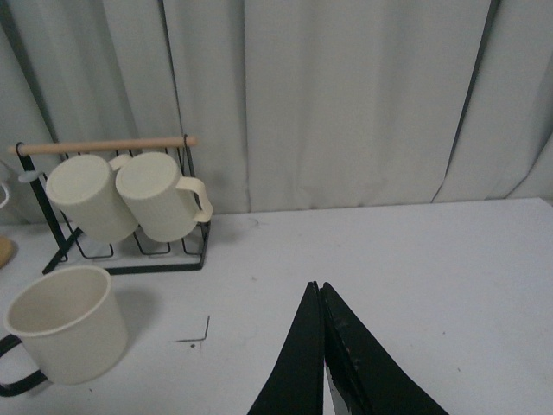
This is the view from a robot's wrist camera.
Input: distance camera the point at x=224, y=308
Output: 43.6 centimetres.
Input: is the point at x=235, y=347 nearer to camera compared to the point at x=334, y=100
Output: Yep.
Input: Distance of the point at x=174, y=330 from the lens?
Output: 40.7 centimetres.
